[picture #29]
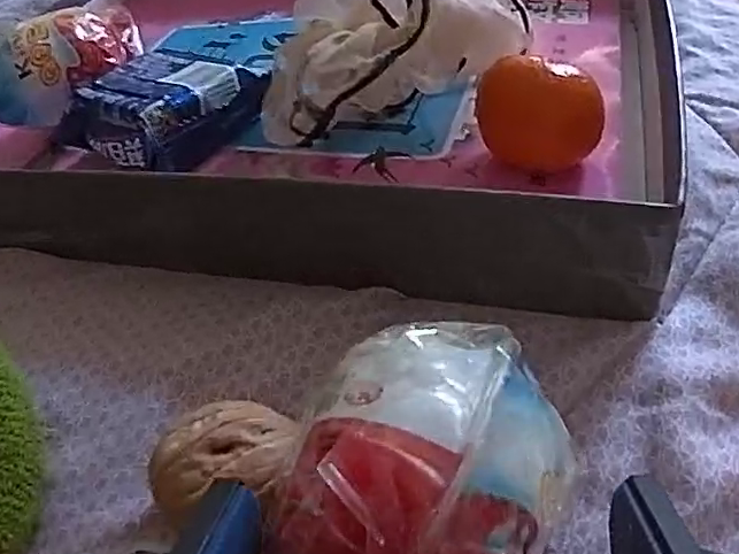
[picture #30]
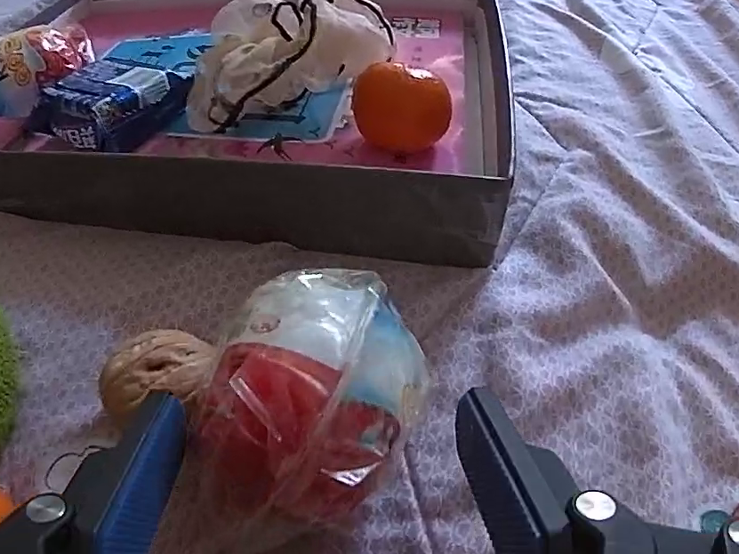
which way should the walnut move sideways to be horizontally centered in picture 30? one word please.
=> right
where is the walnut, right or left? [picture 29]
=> left
